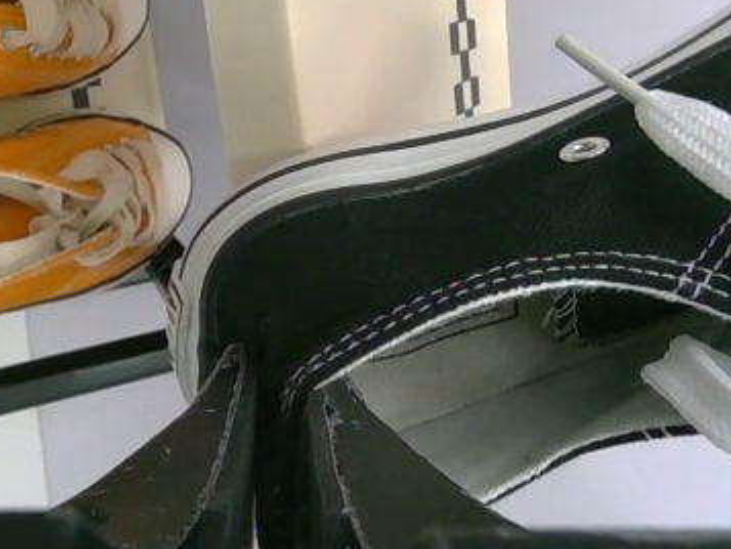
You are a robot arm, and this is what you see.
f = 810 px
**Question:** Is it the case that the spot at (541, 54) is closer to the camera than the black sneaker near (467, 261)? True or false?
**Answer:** False.

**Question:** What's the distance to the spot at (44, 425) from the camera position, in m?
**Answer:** About 0.694 meters.

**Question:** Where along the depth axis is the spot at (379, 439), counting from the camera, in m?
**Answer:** About 0.094 meters.

